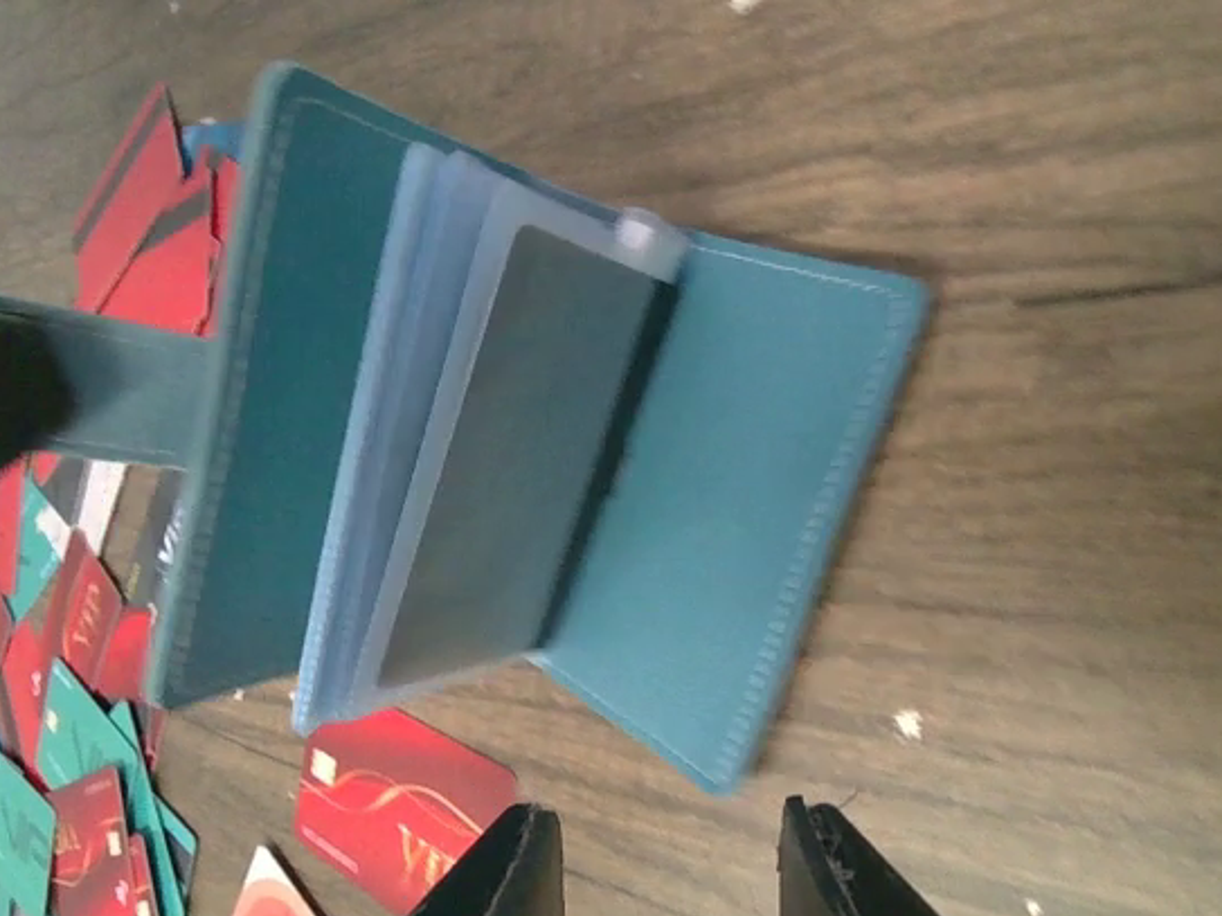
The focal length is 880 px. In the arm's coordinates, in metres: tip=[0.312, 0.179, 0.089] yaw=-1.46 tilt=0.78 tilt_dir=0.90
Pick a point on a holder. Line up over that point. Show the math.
Holder: at (728, 518)
Where the gripper would land: (917, 760)
Error right in the picture ~ -0.036 m
Error up in the picture ~ 0.045 m
Picture right, in the arm's axes = (cos(yaw), sin(yaw)) = (cos(-1.46), sin(-1.46)) = (0.111, -0.994)
Picture up, in the arm's axes = (-sin(yaw), cos(yaw)) = (0.994, 0.111)
Move = error right * picture right + error up * picture up = -0.036 * (0.111, -0.994) + 0.045 * (0.994, 0.111) = (0.041, 0.041) m
Target = tip + move = (0.312, 0.179) + (0.041, 0.041) = (0.353, 0.220) m
Distance to move = sqrt(0.041**2 + 0.041**2) = 0.058 m
Lined up already (within 0.02 m)? 0.058 >= 0.02, so no
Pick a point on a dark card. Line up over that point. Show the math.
Dark card: at (514, 451)
Where the gripper would land: (917, 760)
Error right in the picture ~ -0.058 m
Error up in the picture ~ 0.056 m
Picture right, in the arm's axes = (cos(yaw), sin(yaw)) = (cos(-1.46), sin(-1.46)) = (0.111, -0.994)
Picture up, in the arm's axes = (-sin(yaw), cos(yaw)) = (0.994, 0.111)
Move = error right * picture right + error up * picture up = -0.058 * (0.111, -0.994) + 0.056 * (0.994, 0.111) = (0.049, 0.064) m
Target = tip + move = (0.312, 0.179) + (0.049, 0.064) = (0.361, 0.243) m
Distance to move = sqrt(0.049**2 + 0.064**2) = 0.081 m
Lined up already (within 0.02 m)? 0.081 >= 0.02, so no
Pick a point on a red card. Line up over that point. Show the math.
Red card: at (401, 800)
Where the gripper would land: (917, 760)
Error right in the picture ~ -0.143 m
Error up in the picture ~ -0.025 m
Picture right, in the arm's axes = (cos(yaw), sin(yaw)) = (cos(-1.46), sin(-1.46)) = (0.111, -0.994)
Picture up, in the arm's axes = (-sin(yaw), cos(yaw)) = (0.994, 0.111)
Move = error right * picture right + error up * picture up = -0.143 * (0.111, -0.994) + (-0.025) * (0.994, 0.111) = (-0.041, 0.139) m
Target = tip + move = (0.312, 0.179) + (-0.041, 0.139) = (0.271, 0.318) m
Distance to move = sqrt((-0.041)**2 + 0.139**2) = 0.145 m
Lined up already (within 0.02 m)? 0.145 >= 0.02, so no
